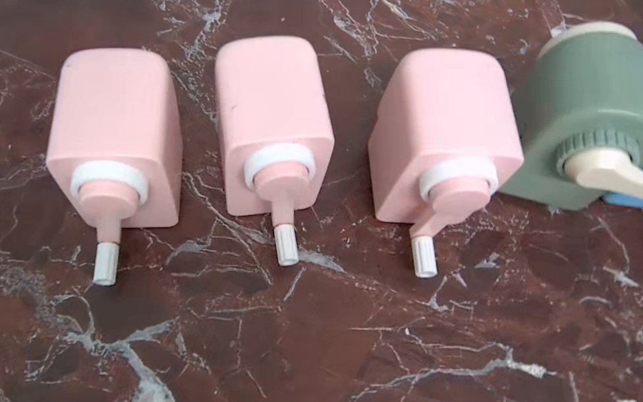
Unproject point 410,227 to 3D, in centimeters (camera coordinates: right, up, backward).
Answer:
(5.2, -1.5, -28.5)

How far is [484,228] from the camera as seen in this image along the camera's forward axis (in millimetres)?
294

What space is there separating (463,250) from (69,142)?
22.7cm

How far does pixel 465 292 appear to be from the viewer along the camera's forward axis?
27.3 centimetres

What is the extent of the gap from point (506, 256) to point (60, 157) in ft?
0.831

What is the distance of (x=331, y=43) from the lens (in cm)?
34.2

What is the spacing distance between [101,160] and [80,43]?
17.1cm

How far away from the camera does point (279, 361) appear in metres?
0.237

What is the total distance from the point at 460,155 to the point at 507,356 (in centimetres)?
11.3

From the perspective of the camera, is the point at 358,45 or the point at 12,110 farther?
the point at 358,45

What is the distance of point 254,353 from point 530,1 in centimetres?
34.8

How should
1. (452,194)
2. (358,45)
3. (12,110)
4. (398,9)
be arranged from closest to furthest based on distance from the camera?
(452,194), (12,110), (358,45), (398,9)

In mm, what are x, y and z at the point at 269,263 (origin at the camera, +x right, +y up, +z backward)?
(-32, -34, -259)

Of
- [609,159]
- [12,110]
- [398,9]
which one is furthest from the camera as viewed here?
[398,9]

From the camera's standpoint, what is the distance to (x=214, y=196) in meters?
0.271

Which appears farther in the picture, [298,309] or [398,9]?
[398,9]

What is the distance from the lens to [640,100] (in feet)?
0.779

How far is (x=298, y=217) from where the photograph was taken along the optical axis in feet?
0.900

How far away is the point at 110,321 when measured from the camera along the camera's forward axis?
22.8 cm

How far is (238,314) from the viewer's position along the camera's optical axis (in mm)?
243

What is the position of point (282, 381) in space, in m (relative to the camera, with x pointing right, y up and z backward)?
(-0.022, -0.088, -0.233)

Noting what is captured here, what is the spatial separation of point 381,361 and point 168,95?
0.172 m

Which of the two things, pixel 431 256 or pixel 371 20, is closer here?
pixel 431 256
